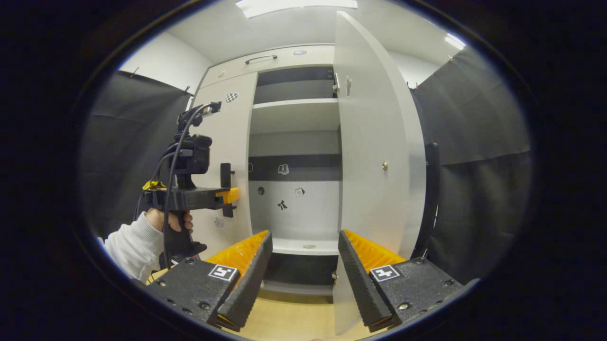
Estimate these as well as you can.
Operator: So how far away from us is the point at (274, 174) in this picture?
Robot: 26.2 inches
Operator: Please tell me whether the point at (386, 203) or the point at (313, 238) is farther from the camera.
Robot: the point at (313, 238)
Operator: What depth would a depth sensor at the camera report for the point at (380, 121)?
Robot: 4.4 inches
